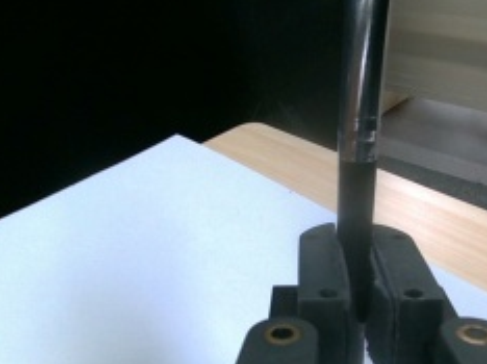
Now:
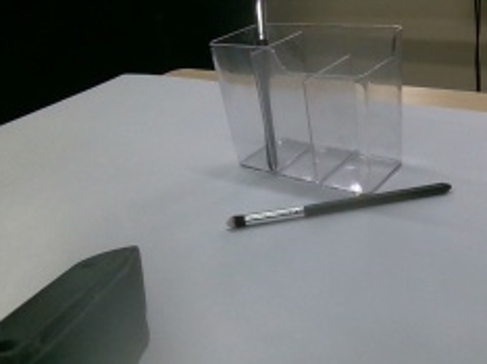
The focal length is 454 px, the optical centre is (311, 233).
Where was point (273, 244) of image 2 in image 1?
out of view
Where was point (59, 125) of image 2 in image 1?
[63, 246]
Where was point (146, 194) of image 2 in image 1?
out of view
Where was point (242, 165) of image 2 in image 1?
out of view
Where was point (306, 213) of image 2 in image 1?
out of view
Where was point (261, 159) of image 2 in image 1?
out of view
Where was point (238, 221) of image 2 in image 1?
out of view
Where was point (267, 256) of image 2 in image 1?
out of view
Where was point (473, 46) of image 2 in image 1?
out of view
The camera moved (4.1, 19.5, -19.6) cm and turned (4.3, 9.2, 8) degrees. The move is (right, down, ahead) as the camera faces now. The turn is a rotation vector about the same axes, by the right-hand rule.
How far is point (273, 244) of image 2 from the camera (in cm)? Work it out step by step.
In image 1: out of view, so can't triangulate
Depth by eye ≈ 28.9 cm
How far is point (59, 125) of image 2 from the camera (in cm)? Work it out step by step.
In image 1: (63, 246)
Lens distortion: small
With the camera's turn undone = (63, 246) rotated by (-4.3, -9.2, -8) degrees = (-37, 328)
Shift in y = 328 - 125 = 203 px
Pixels from centre = 328 - 233 = 95 px
Depth = (focal length · move down - pixels from centre · move ahead) / shift = (454 · 19.5 - 95 · (-19.6)) / 203 = (8853 - (-1862)) / 203 = 10715 / 203 = 52.8 cm
